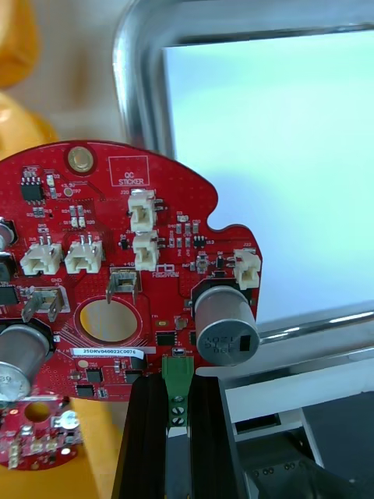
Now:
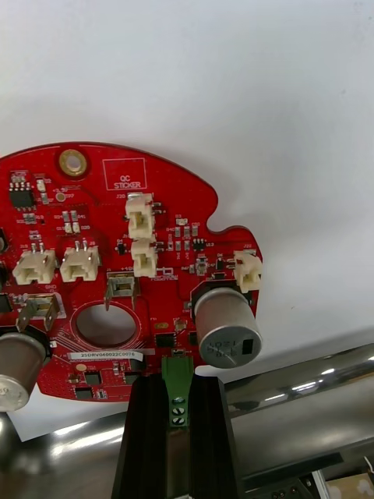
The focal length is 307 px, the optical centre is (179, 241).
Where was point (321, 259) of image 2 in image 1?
[343, 262]
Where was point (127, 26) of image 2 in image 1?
[286, 171]
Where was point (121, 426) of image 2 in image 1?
hidden
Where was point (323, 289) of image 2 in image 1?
[343, 277]
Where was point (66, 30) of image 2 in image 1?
[267, 171]
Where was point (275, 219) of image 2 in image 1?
[326, 242]
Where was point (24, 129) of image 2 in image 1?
[244, 201]
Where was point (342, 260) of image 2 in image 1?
[352, 264]
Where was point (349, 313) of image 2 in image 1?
[354, 292]
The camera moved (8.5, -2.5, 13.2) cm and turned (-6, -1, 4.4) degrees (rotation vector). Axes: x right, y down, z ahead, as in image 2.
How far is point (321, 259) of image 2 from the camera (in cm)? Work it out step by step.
Match in image 1: (343, 262)
Lens distortion: small
Without the rotation = (343, 262) rotated by (6, 1, -4.4) degrees = (350, 217)
Shift in y = 217 - 259 = -42 px
Pixels from centre = 217 - 241 = -24 px
Depth = (focal length * move down - pixels from centre * move ahead) / shift = (307 * (-2.5) - (-24) * 13.2) / (-42) = (-767.5 - (-316.8)) / (-42) = -450.7 / (-42) = 10.7 cm
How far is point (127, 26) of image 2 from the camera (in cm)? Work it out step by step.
Match in image 1: (286, 171)
Lens distortion: too large to triangulate
Estimated depth: about 7.1 cm
